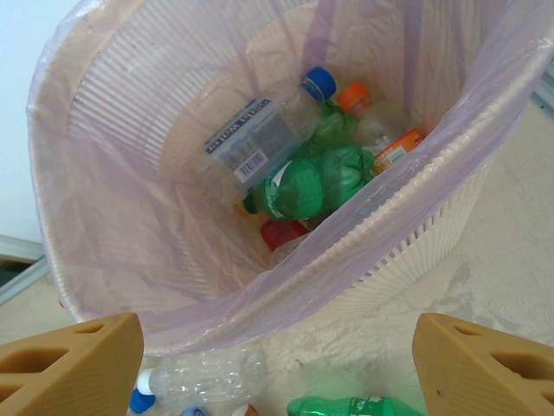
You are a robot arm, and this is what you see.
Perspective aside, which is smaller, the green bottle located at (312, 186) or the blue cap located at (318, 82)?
The blue cap

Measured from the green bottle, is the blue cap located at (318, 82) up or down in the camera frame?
Up

